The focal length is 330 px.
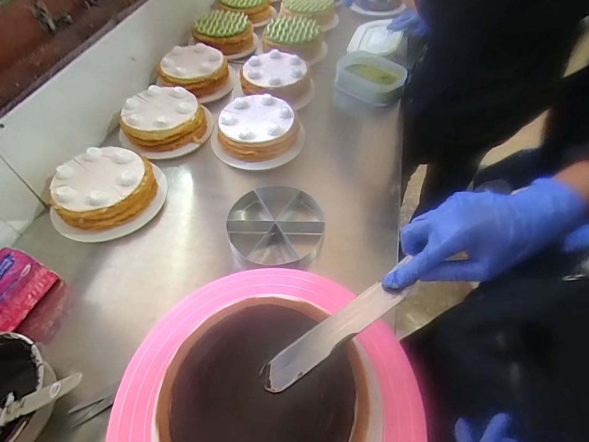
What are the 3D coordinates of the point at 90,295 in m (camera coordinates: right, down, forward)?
(-0.329, 0.121, 0.530)

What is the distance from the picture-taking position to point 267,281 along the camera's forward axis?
0.395 metres

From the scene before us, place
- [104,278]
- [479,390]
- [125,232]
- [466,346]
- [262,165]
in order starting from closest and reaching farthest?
[479,390] → [466,346] → [104,278] → [125,232] → [262,165]

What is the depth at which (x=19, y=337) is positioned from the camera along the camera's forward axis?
0.401m

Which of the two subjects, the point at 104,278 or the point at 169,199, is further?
the point at 169,199

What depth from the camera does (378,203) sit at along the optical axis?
63.0cm

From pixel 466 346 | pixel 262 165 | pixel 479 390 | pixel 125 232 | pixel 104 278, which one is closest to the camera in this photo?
pixel 479 390

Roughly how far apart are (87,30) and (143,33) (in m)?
0.136

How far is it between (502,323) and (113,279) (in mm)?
561

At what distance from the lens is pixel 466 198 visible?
0.313 m

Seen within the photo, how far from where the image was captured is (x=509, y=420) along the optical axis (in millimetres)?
326

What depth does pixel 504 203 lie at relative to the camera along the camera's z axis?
0.301 metres

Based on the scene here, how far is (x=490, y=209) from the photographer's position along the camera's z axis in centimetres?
29.5

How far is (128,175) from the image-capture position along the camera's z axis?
23.39 inches

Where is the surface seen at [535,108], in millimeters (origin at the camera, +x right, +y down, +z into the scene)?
(543, -253, 741)

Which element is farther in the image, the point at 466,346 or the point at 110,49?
the point at 110,49

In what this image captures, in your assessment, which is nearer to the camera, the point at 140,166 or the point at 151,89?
the point at 140,166

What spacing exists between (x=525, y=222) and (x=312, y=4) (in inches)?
40.02

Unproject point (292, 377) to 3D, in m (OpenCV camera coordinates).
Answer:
(-0.002, 0.132, 0.276)

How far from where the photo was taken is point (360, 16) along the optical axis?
102.3 cm

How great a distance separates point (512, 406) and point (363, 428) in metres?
0.177

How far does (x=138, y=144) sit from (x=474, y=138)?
2.557 ft

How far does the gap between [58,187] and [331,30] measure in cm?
87.3
